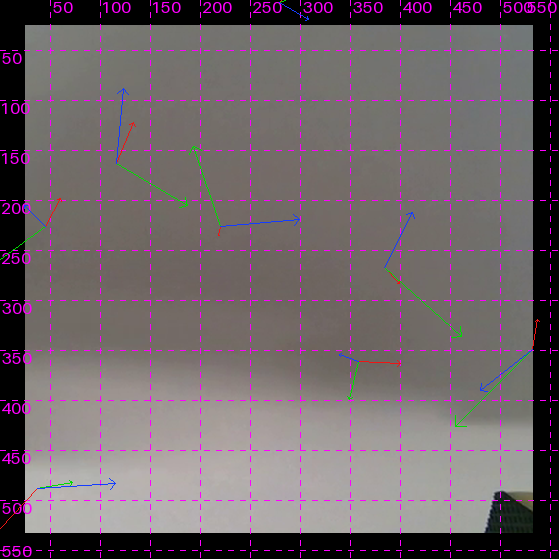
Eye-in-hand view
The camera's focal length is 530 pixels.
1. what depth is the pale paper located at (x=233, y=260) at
Approximately 100 millimeters.
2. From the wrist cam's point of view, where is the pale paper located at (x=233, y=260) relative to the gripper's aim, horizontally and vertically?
Correction is 0 millimeters to the left and 39 millimeters up.
